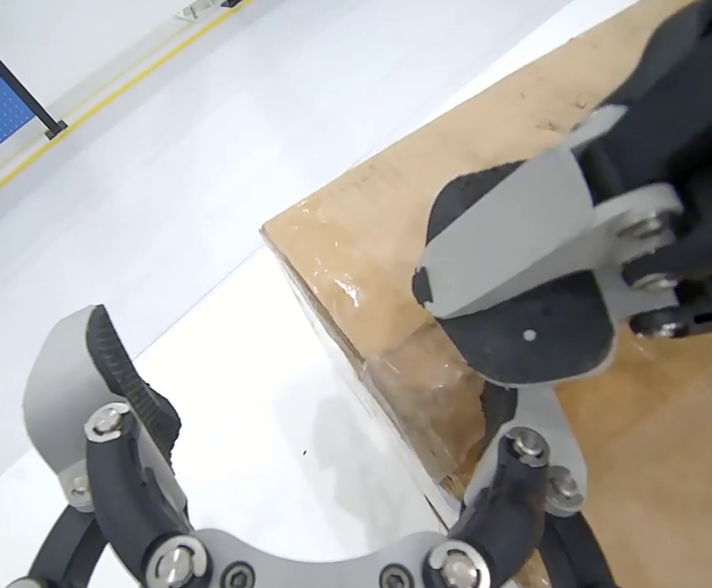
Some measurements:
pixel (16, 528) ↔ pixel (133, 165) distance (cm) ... 183
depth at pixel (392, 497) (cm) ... 26
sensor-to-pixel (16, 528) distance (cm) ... 28
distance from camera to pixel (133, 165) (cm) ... 171
